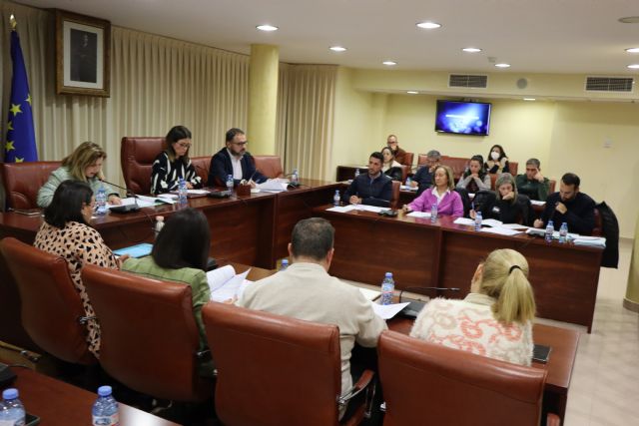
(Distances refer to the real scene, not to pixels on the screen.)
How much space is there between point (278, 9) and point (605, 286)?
423 cm

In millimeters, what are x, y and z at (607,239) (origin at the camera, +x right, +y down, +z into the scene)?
(2345, 220, 4449)

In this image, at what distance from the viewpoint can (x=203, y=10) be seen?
4539 millimetres

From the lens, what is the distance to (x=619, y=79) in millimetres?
7129

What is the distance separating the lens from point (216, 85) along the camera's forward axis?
751cm

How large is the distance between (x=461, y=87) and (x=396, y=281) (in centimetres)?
429

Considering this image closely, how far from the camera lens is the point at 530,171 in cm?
662

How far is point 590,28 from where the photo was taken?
423 centimetres

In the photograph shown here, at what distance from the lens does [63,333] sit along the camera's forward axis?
224 cm

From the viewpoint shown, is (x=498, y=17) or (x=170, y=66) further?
(x=170, y=66)

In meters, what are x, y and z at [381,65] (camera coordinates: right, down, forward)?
(0.91, -2.16, 7.98)

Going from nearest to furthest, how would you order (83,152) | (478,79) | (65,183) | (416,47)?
1. (65,183)
2. (83,152)
3. (416,47)
4. (478,79)

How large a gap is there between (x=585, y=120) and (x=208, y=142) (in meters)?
5.73

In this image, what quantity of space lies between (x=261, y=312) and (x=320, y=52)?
580 centimetres

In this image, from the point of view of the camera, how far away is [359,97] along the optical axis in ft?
30.7

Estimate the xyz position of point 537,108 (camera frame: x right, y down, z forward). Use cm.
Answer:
(362, -174, 907)

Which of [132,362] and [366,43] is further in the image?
[366,43]

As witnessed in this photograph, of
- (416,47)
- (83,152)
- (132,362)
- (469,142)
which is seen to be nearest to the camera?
(132,362)

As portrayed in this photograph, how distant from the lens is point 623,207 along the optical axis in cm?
833

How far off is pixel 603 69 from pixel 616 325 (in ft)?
12.1

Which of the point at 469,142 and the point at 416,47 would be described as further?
the point at 469,142

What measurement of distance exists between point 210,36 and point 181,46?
0.85 metres

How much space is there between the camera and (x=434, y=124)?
980 cm
